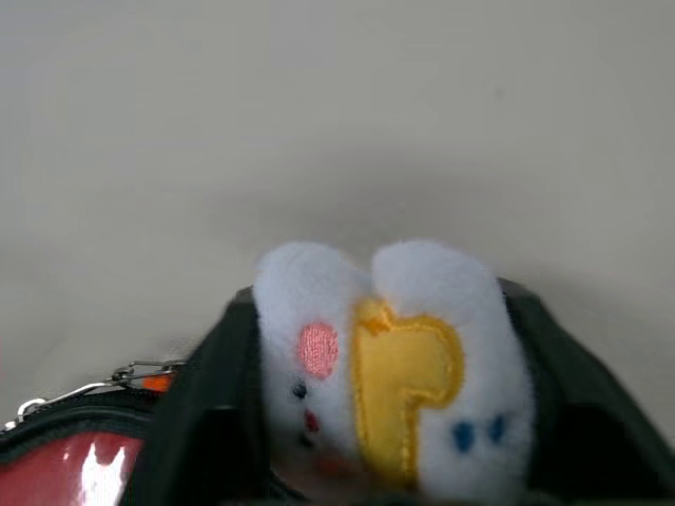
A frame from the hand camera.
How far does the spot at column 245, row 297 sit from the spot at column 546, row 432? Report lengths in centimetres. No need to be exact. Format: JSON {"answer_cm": 6}
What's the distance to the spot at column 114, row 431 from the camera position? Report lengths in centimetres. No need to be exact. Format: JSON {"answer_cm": 11}
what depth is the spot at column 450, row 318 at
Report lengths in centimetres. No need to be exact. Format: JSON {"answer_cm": 7}
